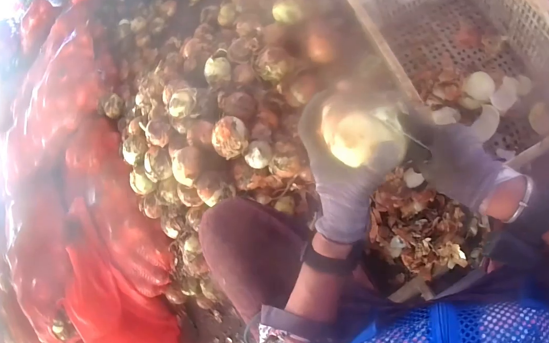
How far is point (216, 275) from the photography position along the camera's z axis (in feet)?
1.44

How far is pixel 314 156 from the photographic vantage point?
1.092 ft

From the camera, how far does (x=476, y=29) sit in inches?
25.85

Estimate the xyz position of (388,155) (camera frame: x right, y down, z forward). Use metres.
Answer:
(0.107, -0.014, 0.291)

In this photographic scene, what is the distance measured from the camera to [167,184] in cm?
84.1

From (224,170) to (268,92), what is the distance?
0.22 m

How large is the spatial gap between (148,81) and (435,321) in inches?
34.43

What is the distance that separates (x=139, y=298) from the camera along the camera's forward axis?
2.987ft

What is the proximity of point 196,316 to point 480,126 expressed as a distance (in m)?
0.95

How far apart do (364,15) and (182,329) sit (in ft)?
3.31

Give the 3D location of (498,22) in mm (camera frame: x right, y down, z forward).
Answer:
(560, -380, 608)

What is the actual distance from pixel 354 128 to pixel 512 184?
0.17 metres

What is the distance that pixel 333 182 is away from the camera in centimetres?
31.9

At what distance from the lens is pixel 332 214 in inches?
13.02

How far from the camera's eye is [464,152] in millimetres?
276

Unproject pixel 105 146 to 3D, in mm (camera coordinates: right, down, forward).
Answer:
(-582, -65, 983)

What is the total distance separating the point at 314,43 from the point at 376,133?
53.1cm

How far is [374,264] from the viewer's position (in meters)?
0.71
